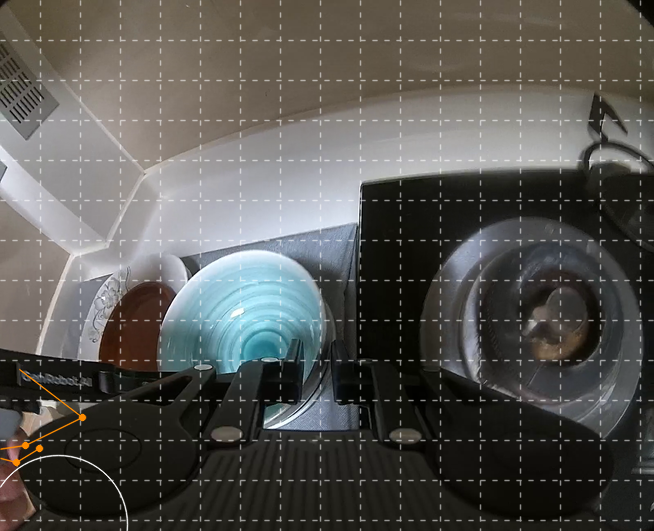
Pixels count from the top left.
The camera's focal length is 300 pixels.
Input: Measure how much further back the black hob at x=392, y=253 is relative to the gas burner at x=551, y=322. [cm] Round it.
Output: By about 11 cm.
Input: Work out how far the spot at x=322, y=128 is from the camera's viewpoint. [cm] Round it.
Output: About 35 cm.
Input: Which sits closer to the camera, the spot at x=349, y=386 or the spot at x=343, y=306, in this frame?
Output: the spot at x=349, y=386
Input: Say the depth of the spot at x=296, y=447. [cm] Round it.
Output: The camera is 5 cm from the spot at x=296, y=447.
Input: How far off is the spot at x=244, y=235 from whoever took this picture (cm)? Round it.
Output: It's roughly 35 cm from the lens.
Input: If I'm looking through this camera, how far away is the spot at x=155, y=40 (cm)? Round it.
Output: 24 cm, roughly.
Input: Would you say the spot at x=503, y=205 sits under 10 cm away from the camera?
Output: no
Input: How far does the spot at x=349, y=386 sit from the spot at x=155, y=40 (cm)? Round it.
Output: Looks like 40 cm.
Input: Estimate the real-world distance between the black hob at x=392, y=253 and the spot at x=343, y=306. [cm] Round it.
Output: Around 7 cm.
